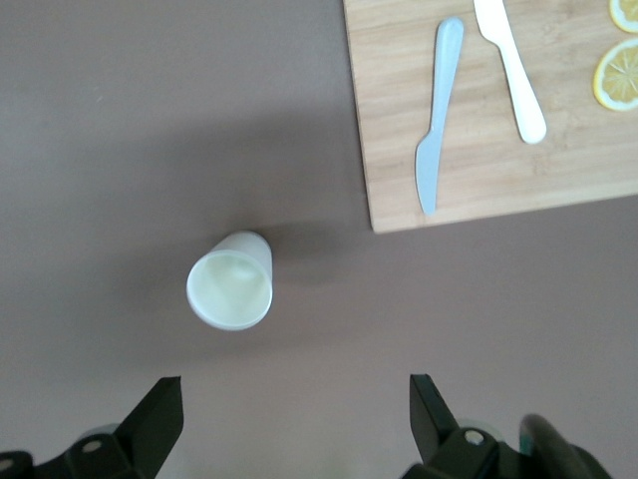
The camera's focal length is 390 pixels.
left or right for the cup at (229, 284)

left

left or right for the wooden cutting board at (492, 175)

right

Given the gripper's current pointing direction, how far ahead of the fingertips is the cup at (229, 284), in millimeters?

around 238 mm

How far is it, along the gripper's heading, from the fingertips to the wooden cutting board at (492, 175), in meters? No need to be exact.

around 0.23 m

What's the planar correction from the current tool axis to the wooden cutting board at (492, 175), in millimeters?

right by 182 mm and up by 99 mm

